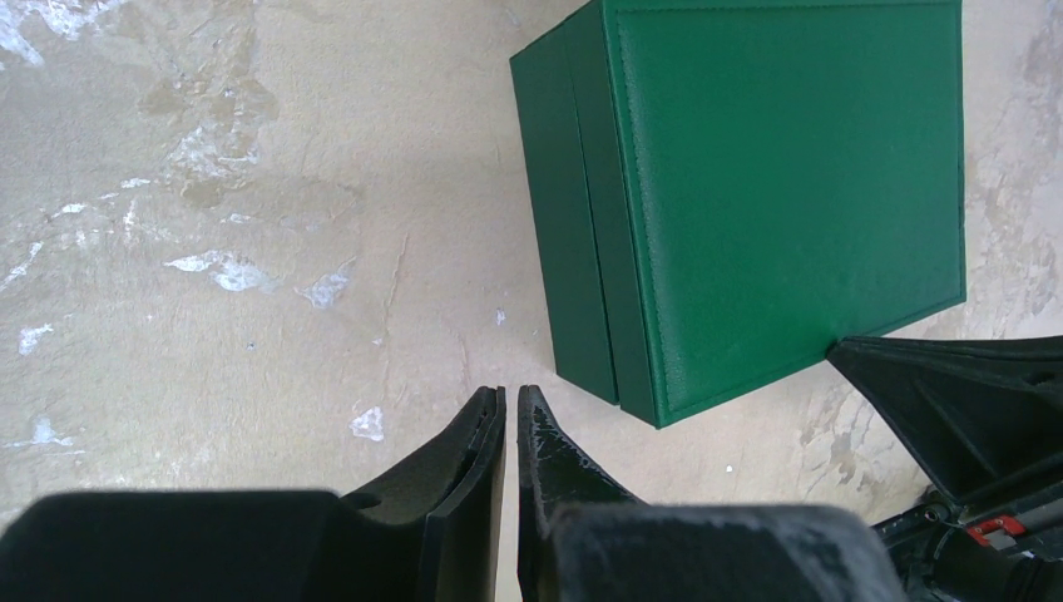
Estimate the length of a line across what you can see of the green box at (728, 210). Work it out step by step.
Real span ≈ 24.0 cm
Endpoints: (534, 214), (961, 207)
Span in the image = sqrt((961 - 534)^2 + (214 - 207)^2) = 427 px
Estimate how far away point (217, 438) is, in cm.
23.4
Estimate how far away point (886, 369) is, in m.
0.240
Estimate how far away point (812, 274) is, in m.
0.253
